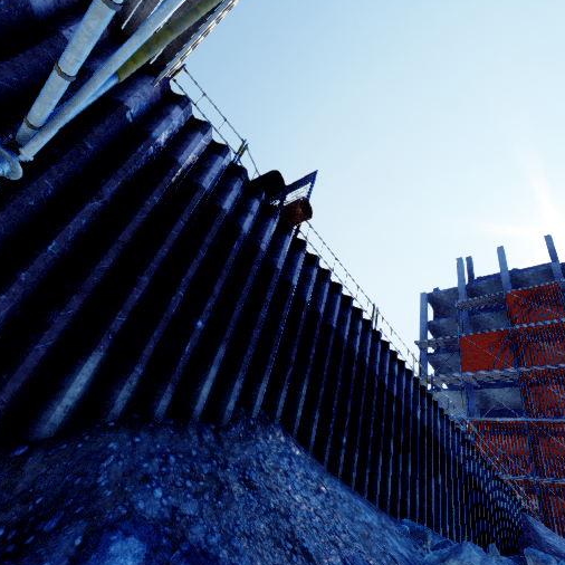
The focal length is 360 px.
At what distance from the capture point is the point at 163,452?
3631 mm

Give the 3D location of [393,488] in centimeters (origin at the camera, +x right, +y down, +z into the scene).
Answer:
(250, 470, 815)

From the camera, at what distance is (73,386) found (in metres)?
3.47

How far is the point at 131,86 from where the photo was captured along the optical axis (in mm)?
5203

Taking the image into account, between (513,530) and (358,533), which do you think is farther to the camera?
(513,530)

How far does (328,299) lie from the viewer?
814cm

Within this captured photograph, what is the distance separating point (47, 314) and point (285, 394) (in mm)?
3800

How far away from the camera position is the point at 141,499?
9.58 feet

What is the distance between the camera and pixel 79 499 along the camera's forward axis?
274 centimetres

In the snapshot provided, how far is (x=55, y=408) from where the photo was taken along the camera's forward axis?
3.31 m

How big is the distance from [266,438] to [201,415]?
3.47 feet

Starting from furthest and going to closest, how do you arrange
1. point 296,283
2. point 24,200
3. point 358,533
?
point 296,283
point 358,533
point 24,200

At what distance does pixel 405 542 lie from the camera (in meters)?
6.07

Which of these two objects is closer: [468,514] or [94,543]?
[94,543]

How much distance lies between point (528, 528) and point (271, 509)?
17661 millimetres

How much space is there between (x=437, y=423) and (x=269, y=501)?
8886 millimetres

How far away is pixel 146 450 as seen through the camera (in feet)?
11.6

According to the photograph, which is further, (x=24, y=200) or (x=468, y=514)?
(x=468, y=514)

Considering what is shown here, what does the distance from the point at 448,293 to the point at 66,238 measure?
139 feet

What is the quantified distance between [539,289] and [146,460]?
36.9 m

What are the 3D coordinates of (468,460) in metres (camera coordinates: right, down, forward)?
(6.41, 6.21, 12.62)

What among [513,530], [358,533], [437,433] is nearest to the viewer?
[358,533]

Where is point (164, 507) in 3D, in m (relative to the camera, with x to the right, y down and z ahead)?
(-1.03, 1.96, 2.98)
